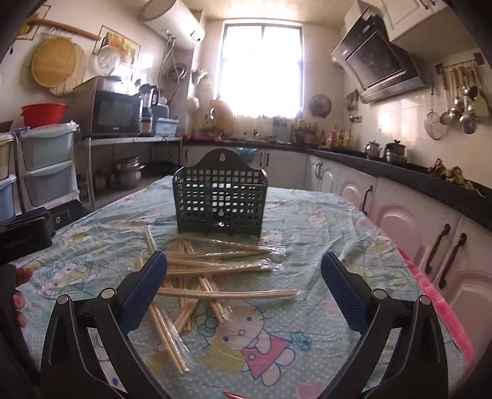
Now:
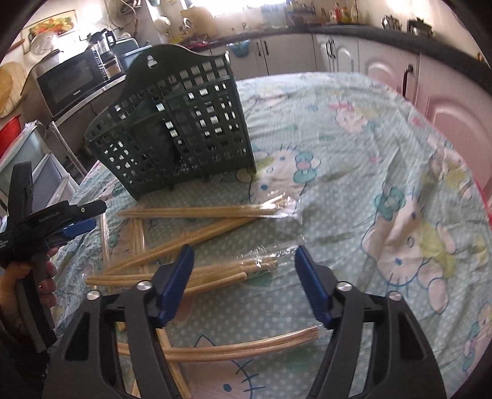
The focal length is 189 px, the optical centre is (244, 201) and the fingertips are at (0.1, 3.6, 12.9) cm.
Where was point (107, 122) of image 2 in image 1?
[181, 178]
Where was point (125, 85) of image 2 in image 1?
[199, 161]
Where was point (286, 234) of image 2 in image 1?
[276, 260]
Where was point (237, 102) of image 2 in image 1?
[264, 198]
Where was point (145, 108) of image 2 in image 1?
[210, 182]
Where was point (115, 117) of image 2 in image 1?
[185, 177]
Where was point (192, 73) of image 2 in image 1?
[241, 174]
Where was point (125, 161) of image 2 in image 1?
[189, 206]
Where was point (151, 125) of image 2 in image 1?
[206, 193]
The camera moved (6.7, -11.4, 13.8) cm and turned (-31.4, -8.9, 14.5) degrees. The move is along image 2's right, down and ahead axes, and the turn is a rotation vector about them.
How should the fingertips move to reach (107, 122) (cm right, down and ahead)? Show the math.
Match in image 1: (181, 178)
Lens distortion: too large to triangulate
Depth by eye ≈ 18.0 cm
Right of the camera ≈ -17.7 cm
Down from the camera ≈ -10.2 cm
Offset = (right, down, depth) - fingertips = (-17.7, -10.2, 18.0) - (0.1, 3.6, 12.9) = (-17.8, -13.8, 5.1) cm
Between the fingers? no
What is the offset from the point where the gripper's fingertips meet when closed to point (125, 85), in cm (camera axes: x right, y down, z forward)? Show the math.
Match in image 1: (199, 161)
Lens distortion: too large to triangulate
Depth by eye ≈ 16.7 cm
Right of the camera ≈ -14.9 cm
Down from the camera ≈ -14.6 cm
Offset = (right, down, depth) - fingertips = (-14.9, -14.6, 16.7) - (0.1, 3.6, 12.9) = (-15.0, -18.2, 3.8) cm
Between the fingers? no
